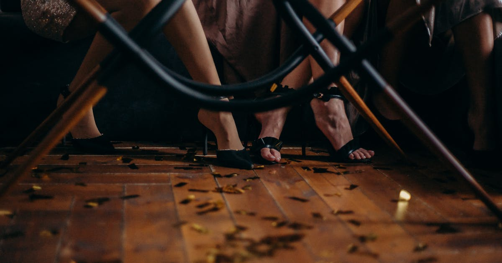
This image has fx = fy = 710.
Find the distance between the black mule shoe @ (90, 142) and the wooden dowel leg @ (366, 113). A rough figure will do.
Approximately 0.8 m.
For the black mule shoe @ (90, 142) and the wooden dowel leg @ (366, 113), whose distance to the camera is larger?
It's the black mule shoe.
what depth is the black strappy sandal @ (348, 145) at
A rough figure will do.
Approximately 1.9 m.
